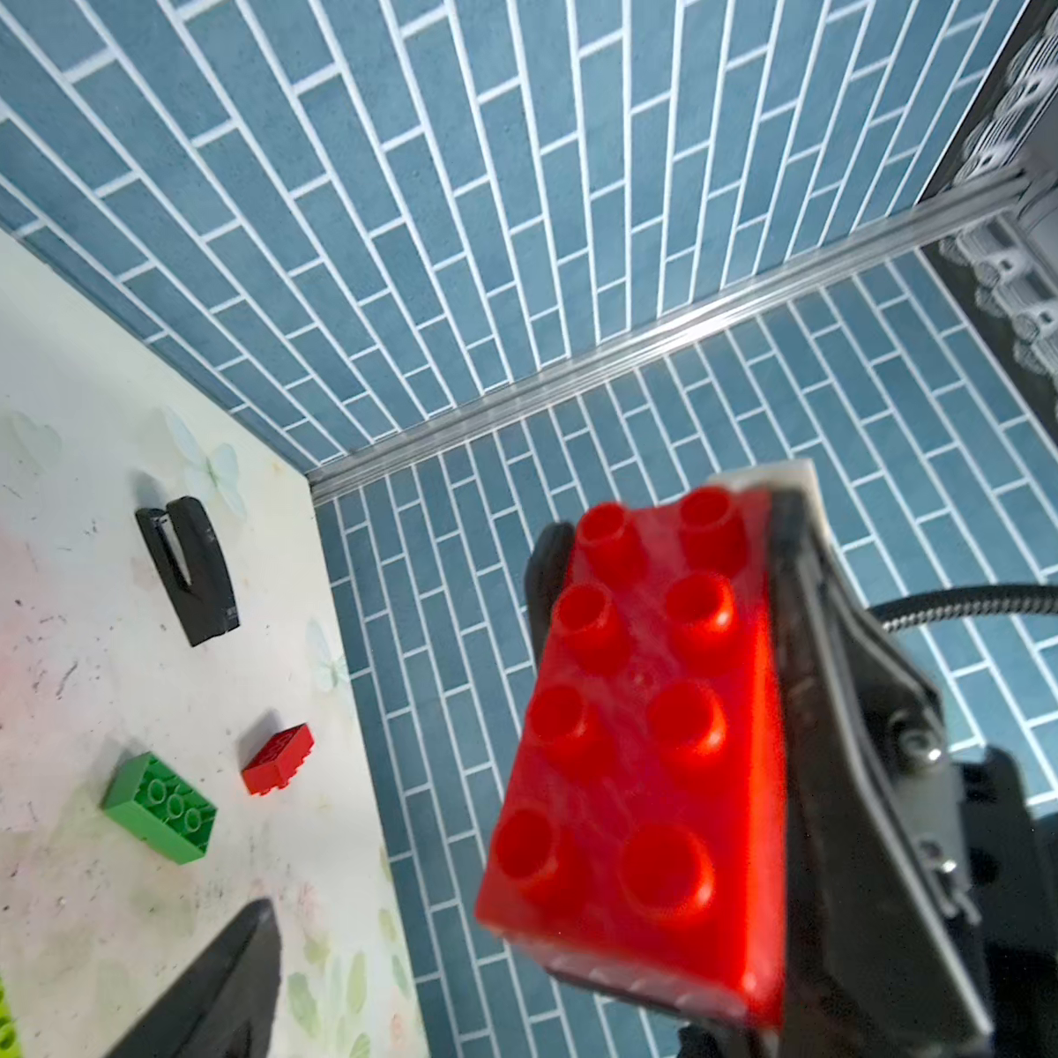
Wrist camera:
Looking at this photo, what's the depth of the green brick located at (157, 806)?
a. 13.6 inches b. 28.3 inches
a. 13.6 inches
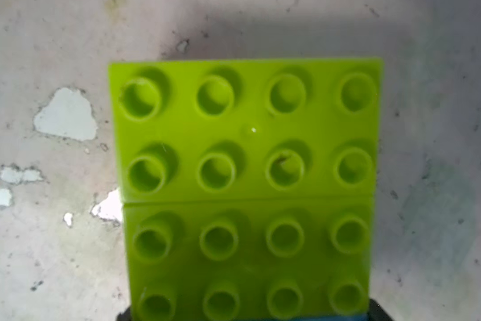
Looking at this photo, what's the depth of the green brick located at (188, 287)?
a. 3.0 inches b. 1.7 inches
a. 3.0 inches
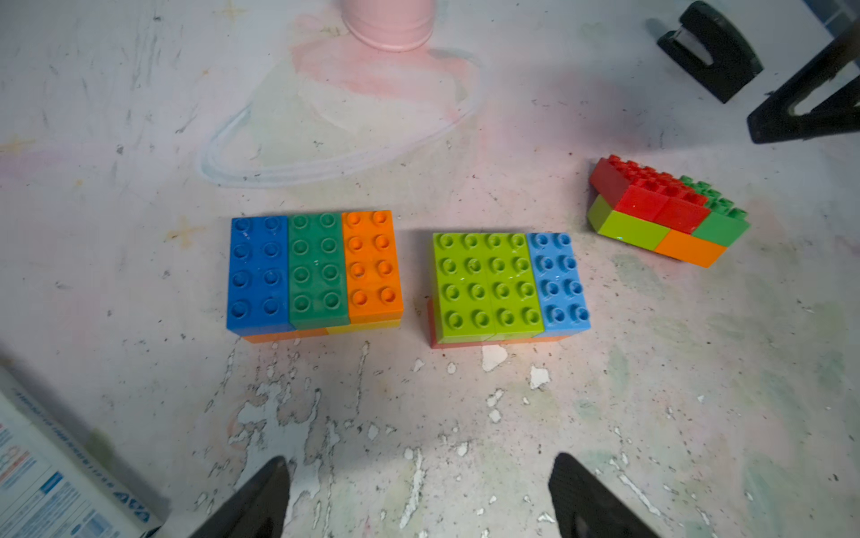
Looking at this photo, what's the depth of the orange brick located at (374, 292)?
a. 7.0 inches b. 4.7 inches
a. 7.0 inches
